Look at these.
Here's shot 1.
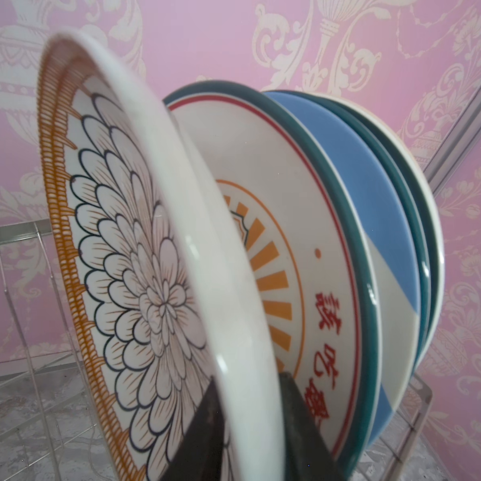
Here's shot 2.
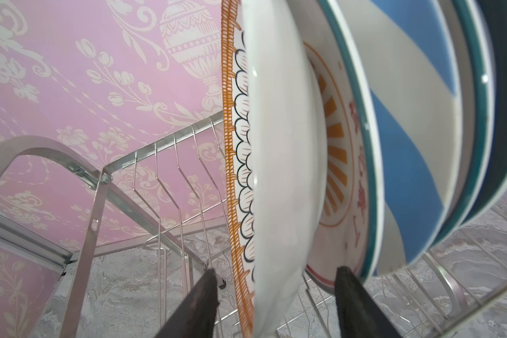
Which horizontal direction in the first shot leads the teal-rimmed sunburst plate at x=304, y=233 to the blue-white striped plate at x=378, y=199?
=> right
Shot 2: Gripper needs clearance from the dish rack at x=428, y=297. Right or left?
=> left
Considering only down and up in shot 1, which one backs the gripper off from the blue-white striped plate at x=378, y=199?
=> down
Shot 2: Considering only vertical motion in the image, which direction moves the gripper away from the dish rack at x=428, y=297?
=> up
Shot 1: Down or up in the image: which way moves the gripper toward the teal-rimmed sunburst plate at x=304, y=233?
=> up
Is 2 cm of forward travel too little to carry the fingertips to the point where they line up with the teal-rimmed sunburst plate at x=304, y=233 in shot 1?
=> Yep
